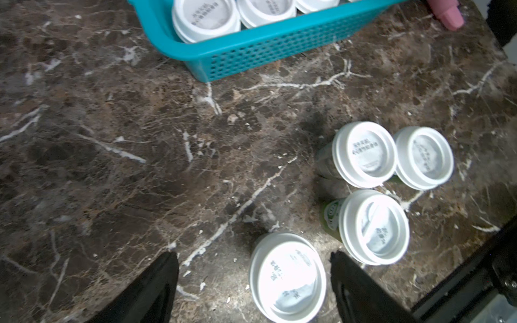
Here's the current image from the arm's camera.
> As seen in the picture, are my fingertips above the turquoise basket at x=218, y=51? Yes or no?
No.
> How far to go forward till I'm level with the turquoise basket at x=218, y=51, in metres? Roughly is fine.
It's 0.12 metres.
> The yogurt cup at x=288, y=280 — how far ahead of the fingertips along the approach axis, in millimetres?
Around 38 millimetres to go.
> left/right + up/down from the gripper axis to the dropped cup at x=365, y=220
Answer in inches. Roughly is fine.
The gripper should go 5 inches to the right and 2 inches down.
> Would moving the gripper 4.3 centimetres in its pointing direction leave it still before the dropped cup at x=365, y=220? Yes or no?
Yes.
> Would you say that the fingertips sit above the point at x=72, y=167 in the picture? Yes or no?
No.
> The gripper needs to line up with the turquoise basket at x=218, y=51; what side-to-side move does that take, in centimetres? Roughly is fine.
Something like 3 centimetres to the left.
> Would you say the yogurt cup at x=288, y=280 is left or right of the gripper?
I'm going with right.
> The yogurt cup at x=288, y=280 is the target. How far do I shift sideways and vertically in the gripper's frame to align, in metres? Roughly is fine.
In the end effector's frame, pointing the fingers straight at the yogurt cup at x=288, y=280 calls for a shift of 0.03 metres to the right and 0.08 metres down.
